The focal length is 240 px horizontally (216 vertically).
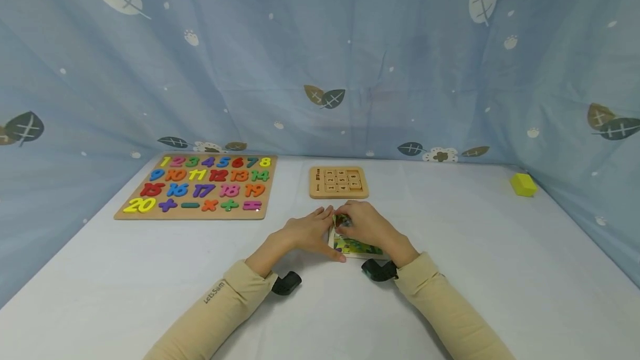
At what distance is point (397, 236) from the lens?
37.9 cm

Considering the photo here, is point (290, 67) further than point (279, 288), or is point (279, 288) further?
point (290, 67)

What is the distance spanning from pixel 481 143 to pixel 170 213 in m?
0.75

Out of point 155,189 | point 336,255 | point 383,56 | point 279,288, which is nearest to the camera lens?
point 279,288

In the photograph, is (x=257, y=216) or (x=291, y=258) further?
(x=257, y=216)

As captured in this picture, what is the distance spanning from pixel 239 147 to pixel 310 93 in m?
0.25

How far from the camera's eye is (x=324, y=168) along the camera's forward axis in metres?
0.62

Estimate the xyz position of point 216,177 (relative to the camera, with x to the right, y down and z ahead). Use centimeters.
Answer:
(-24.6, -0.7, 58.6)

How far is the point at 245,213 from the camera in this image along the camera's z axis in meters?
0.51

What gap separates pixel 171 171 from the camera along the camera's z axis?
0.60m

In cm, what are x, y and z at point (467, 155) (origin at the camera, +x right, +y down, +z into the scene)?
(39.0, -7.2, 63.5)

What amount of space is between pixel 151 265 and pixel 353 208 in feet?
1.17

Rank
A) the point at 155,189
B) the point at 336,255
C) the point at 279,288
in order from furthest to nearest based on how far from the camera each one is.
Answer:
the point at 155,189 → the point at 336,255 → the point at 279,288

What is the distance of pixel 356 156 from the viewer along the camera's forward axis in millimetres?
661

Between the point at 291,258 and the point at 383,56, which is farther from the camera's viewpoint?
the point at 383,56

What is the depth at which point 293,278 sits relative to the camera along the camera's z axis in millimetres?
379

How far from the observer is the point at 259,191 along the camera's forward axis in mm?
552

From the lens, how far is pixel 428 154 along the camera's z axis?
65.5 centimetres

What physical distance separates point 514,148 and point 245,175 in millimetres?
676

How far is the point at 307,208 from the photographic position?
1.694 feet

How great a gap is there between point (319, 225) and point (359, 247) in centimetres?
9.3

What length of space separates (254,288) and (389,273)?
19.9 cm

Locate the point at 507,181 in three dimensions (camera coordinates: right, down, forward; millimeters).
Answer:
(476, 5, 603)
